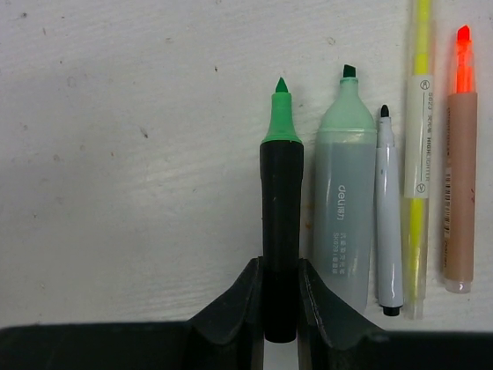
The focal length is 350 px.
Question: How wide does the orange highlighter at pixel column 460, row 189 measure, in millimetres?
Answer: 10 mm

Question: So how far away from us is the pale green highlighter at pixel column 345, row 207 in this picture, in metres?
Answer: 0.138 m

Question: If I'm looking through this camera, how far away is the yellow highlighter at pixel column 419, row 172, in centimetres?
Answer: 13.9 cm

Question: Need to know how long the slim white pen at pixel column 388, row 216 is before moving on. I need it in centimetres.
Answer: 8.7 cm

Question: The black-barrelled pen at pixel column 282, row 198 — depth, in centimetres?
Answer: 12.2 cm

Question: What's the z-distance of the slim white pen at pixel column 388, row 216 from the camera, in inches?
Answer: 5.4 in

